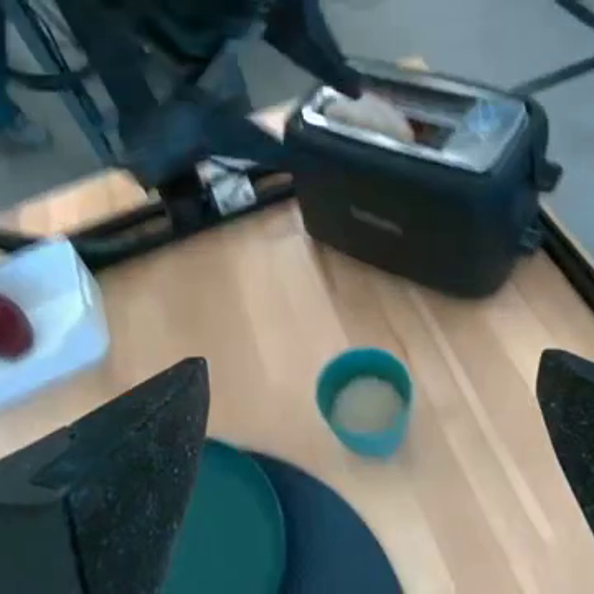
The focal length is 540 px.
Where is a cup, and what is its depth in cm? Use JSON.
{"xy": [362, 362], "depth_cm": 46.5}
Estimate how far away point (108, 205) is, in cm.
77.3
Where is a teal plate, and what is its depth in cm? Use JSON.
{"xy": [226, 558], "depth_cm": 47.1}
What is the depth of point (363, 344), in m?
0.58
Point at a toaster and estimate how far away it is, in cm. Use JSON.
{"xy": [421, 205], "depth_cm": 48.4}
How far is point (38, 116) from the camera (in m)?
2.49
